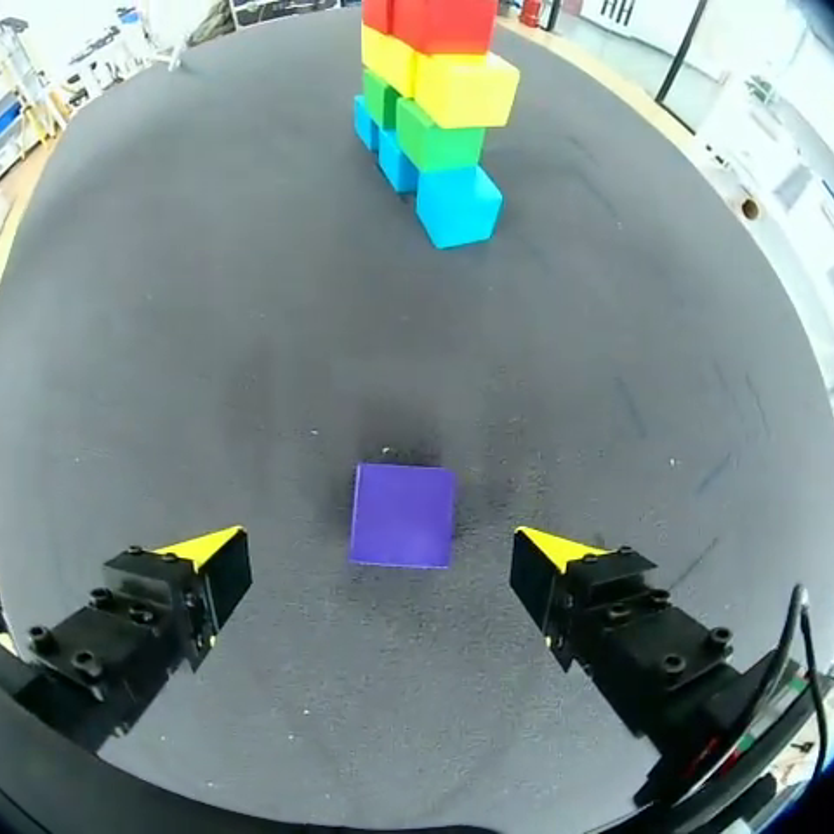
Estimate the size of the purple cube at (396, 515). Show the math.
True span ≈ 3.0 cm
Edge pixels: (351, 512), (454, 519)
Span in the image = √((454 − 351)² + (519 − 512)²) = 103 px
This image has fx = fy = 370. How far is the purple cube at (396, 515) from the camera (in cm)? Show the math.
Depth = focal length × true span ÷ span in the image = 370 × 3.0 ÷ 103 = 10.8 cm
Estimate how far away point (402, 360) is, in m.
0.149
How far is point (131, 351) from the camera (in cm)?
15.0
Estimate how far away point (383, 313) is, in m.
0.155
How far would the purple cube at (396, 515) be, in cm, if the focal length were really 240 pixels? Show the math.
Depth = focal length × true span ÷ span in the image = 240 × 3.0 ÷ 103 = 7.0 cm
